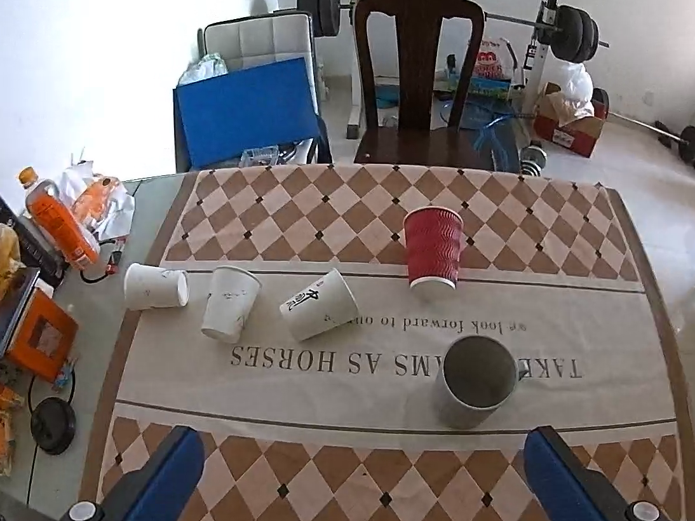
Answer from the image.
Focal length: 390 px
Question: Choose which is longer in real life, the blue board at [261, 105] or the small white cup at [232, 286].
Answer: the blue board

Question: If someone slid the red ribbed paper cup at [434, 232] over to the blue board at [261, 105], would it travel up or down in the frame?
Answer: up

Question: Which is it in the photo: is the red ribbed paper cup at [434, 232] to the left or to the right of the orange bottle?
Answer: right

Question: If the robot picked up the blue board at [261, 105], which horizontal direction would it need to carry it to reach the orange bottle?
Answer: left

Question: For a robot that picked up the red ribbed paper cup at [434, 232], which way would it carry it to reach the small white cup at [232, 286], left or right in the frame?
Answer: left

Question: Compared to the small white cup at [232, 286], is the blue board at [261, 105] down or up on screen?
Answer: up

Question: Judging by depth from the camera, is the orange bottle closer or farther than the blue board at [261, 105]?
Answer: closer

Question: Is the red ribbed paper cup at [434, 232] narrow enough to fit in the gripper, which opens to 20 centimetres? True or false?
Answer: true

